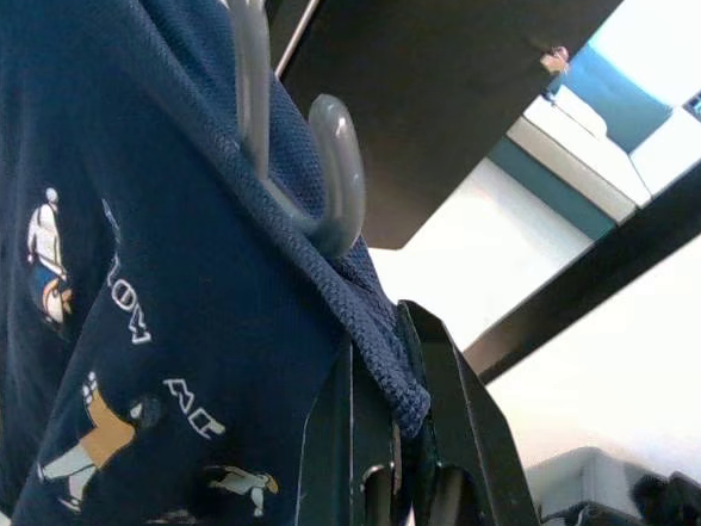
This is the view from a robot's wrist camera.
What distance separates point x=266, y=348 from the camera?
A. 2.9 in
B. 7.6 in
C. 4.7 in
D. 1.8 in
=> C
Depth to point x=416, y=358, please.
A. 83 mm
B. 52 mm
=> A
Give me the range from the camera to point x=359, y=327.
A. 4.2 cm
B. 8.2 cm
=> B
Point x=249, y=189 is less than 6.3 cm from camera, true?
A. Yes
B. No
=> B
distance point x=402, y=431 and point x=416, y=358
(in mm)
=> 14 mm.
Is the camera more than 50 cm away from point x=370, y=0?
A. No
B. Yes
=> B
